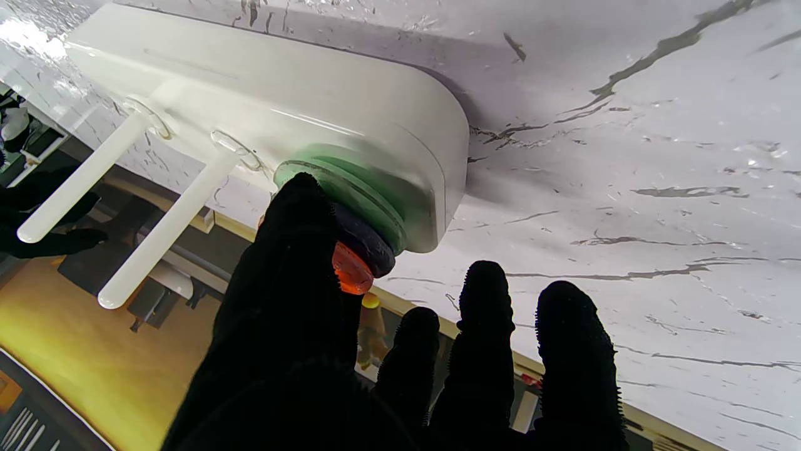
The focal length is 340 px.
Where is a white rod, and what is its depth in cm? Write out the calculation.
Pixel: (117, 290)
Edges: (103, 307), (232, 152)
Size in the image = √((232 - 103)² + (307 - 152)²) = 202 px
Actual size ≈ 8.5 cm
Distance = focal length × actual size / size in the image = 340 × 8.5 / 202 = 14.3 cm
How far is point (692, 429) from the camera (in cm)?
28.6
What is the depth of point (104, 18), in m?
0.16
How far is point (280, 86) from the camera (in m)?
0.12
